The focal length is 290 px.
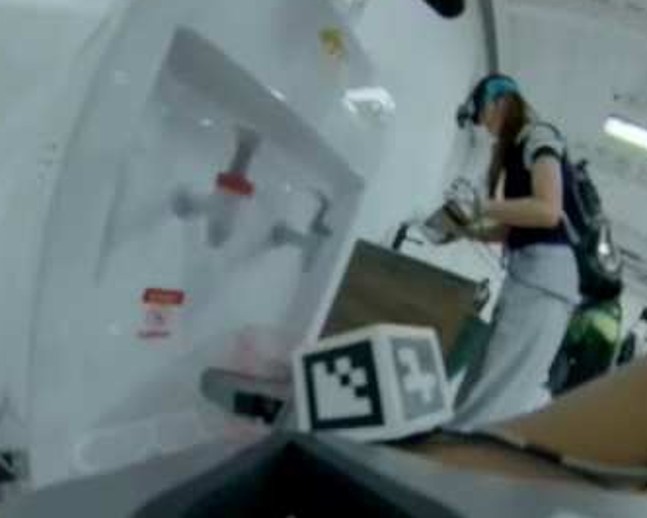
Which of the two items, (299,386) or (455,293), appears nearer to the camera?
(299,386)

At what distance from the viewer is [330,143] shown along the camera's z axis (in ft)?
0.823

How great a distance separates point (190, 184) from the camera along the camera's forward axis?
19.3cm

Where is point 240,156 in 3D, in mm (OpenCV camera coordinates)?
(-48, -61, 166)

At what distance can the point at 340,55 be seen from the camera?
22.4cm

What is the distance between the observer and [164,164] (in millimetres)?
172

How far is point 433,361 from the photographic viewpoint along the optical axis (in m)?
0.201

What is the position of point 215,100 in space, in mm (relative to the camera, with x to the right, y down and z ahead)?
(-73, -113, 186)

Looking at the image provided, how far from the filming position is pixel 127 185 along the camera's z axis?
0.155 meters

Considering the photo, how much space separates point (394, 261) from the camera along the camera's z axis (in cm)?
100.2

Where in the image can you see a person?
(529,240)

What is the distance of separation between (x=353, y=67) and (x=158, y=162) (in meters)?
0.187

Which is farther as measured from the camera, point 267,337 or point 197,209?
point 267,337

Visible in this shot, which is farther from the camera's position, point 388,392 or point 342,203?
point 342,203

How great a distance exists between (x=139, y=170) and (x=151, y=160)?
1.0 cm

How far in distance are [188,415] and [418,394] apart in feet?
0.716

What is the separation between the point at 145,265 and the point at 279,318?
0.591 ft

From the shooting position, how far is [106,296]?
16.0 centimetres
